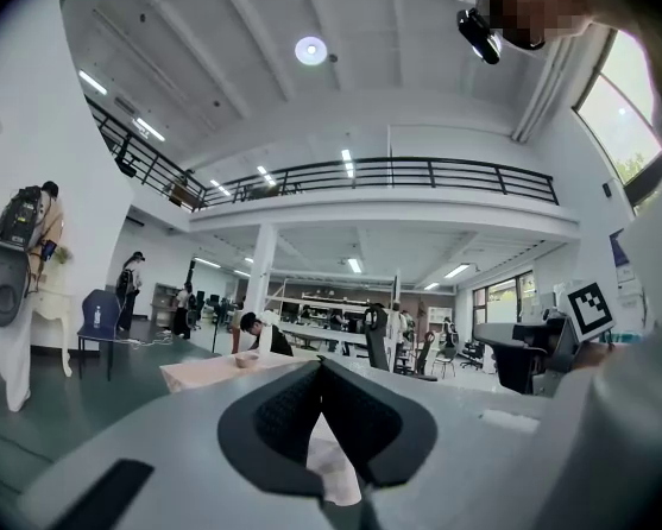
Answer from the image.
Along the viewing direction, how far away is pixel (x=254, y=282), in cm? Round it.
around 263 cm
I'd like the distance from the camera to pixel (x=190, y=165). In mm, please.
around 4740 mm
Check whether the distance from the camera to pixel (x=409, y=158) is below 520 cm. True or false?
true
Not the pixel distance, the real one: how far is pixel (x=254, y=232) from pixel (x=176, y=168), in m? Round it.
around 2.52 m
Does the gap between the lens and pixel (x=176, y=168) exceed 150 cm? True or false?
true
